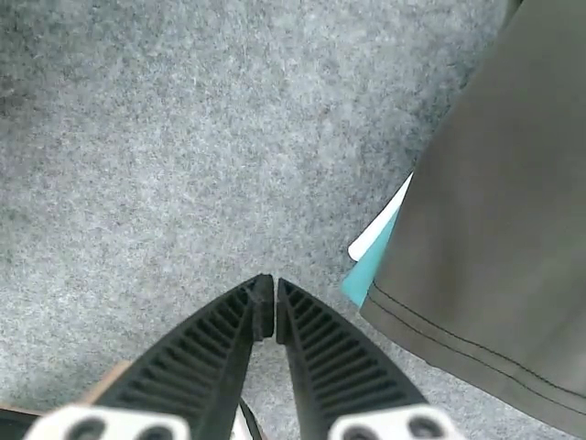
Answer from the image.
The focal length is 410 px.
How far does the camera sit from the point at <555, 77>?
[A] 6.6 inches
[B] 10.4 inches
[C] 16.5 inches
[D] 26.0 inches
A
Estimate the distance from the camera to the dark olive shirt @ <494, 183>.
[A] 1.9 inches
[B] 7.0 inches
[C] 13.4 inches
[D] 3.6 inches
B
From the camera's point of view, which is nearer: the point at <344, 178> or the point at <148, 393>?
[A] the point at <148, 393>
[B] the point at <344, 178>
A
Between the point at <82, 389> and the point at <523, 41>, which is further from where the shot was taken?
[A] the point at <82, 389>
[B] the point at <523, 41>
A
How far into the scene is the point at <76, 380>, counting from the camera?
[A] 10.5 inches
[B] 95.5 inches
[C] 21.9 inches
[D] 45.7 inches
A
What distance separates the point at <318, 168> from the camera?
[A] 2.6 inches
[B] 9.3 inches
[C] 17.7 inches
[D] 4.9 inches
B
